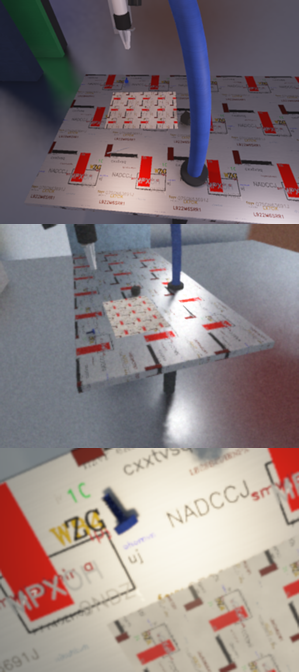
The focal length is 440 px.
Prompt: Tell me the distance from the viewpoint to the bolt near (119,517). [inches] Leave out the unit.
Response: 13.0

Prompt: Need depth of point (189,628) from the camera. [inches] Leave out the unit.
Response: 14.6

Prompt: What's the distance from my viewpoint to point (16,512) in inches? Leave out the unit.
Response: 13.8

